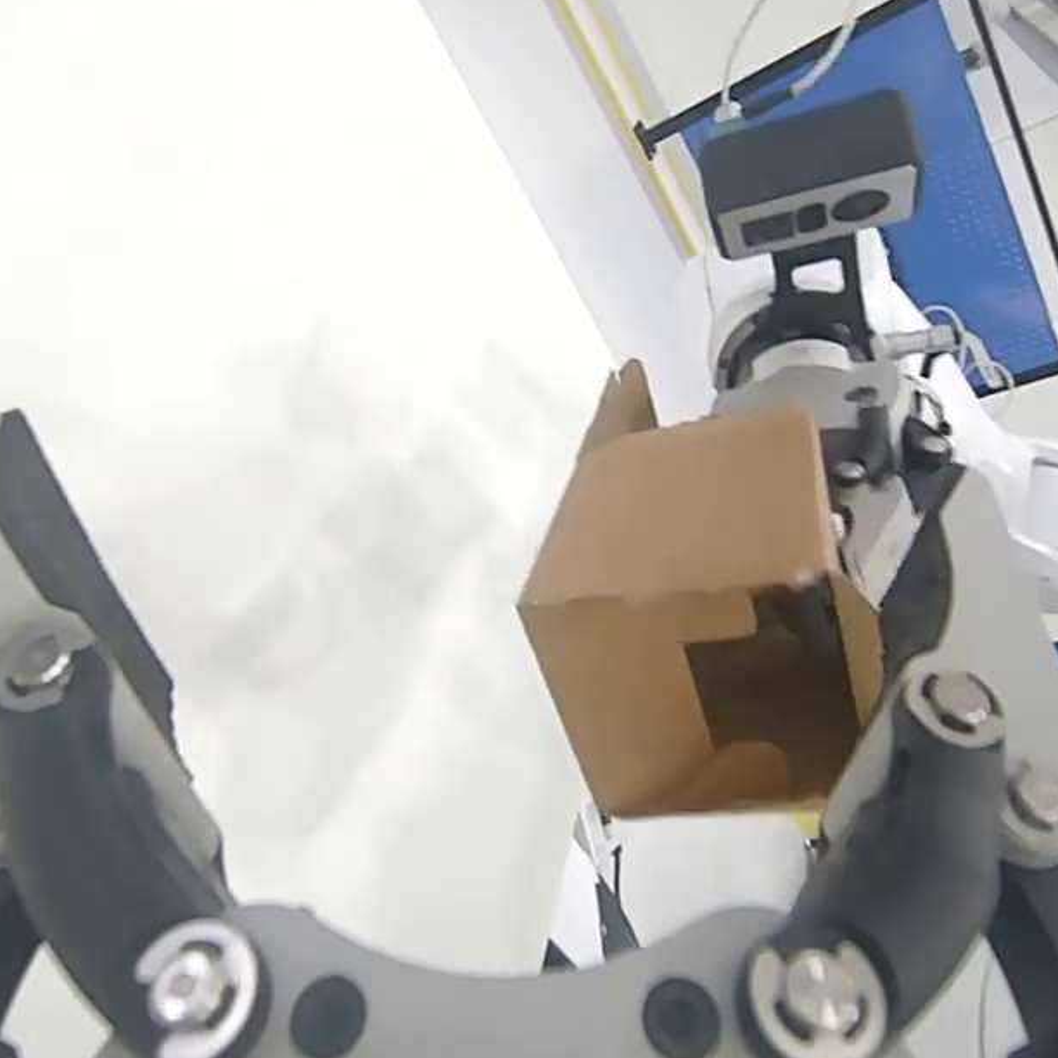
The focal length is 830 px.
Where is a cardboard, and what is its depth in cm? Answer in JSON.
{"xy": [699, 633], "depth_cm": 20.5}
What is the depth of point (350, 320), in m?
0.476
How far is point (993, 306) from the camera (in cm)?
296.4
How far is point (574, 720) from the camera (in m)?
0.230
